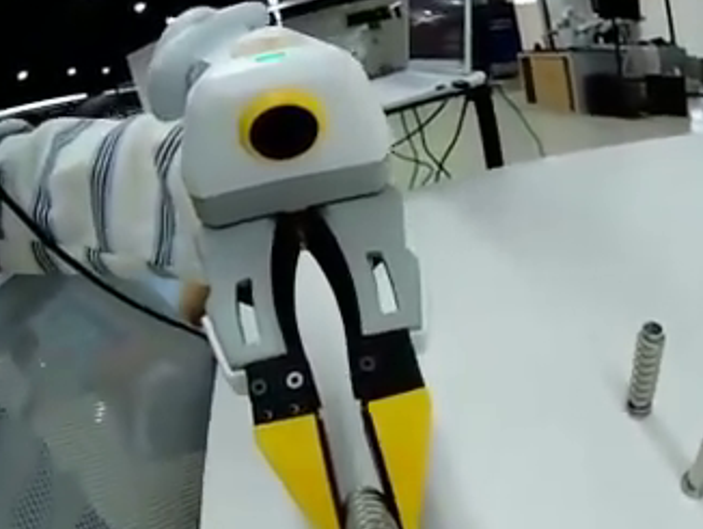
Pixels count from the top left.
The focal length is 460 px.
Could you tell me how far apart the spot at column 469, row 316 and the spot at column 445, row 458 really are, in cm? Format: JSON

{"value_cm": 13.9}

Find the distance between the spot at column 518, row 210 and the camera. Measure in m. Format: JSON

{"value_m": 0.508}

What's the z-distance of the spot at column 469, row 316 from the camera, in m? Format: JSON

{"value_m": 0.345}

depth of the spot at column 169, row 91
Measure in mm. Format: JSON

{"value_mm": 150}

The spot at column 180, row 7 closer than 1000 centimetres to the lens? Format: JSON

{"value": true}

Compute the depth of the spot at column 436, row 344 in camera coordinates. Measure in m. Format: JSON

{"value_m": 0.323}

